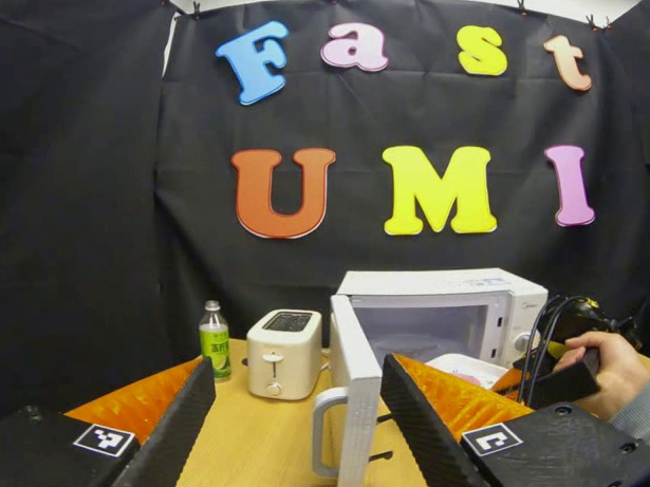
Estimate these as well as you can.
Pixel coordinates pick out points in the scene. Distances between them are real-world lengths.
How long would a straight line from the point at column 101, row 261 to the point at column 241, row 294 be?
around 411 mm

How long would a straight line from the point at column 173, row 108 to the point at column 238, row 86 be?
around 226 mm

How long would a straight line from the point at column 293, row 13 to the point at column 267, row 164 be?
around 660 mm

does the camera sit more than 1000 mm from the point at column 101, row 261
no

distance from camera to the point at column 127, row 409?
around 89 mm

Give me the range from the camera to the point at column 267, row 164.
around 947 mm

